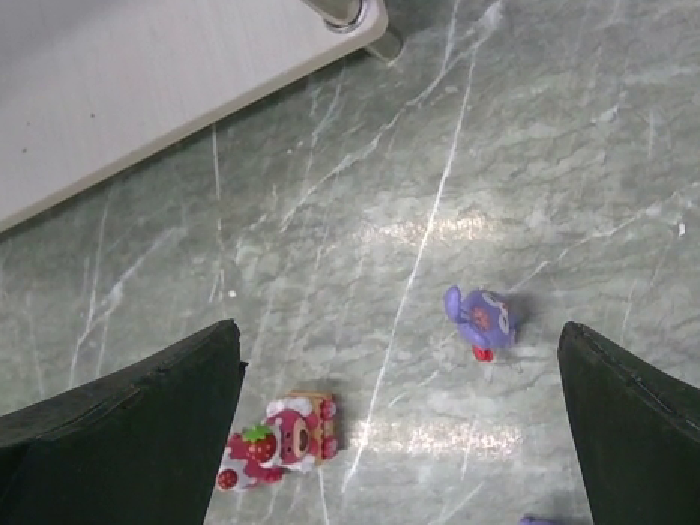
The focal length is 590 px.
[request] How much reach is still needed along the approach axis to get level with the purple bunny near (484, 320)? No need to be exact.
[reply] Around 11 centimeters to go.
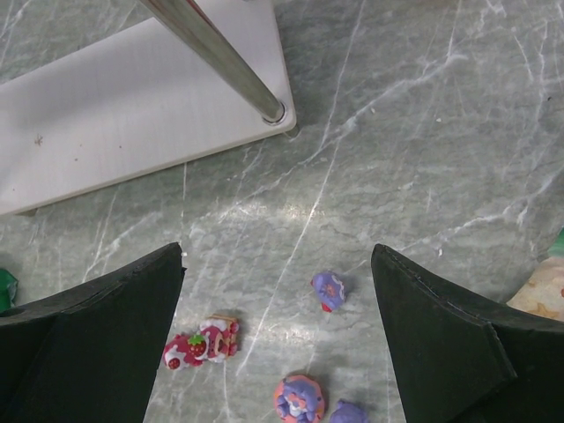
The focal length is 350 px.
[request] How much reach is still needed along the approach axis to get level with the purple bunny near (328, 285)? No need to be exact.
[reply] Around 9 centimeters to go.
